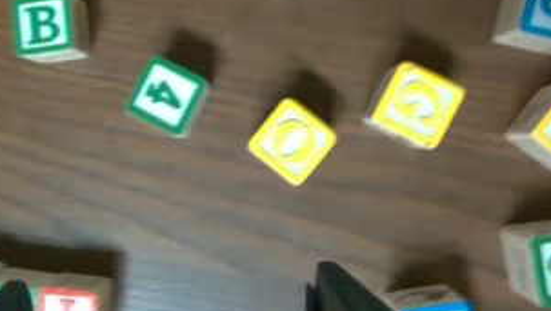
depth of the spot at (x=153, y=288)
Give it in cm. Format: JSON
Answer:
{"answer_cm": 30.7}
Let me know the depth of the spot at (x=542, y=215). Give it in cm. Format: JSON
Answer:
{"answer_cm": 31.1}
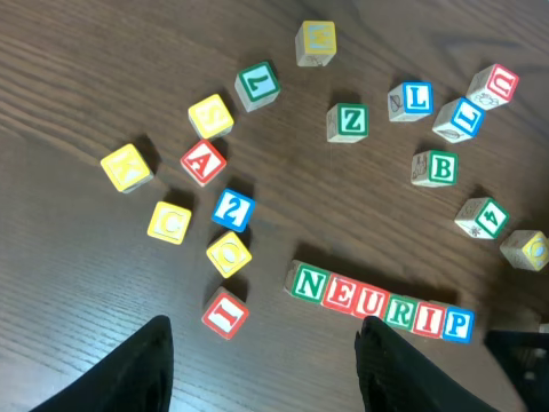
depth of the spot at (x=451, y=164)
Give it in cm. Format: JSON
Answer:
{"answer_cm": 36.1}
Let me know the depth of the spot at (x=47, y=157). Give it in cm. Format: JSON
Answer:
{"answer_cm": 31.9}
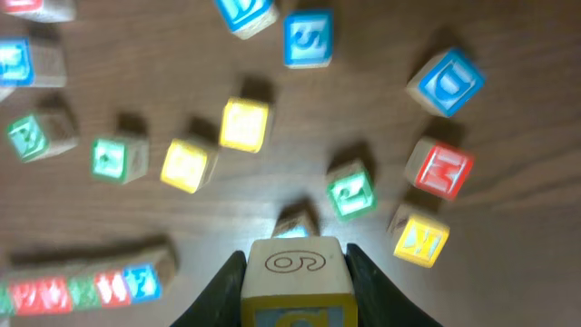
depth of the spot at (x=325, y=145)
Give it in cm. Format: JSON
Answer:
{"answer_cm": 23.6}
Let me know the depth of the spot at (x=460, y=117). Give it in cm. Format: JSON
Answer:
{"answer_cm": 21.9}
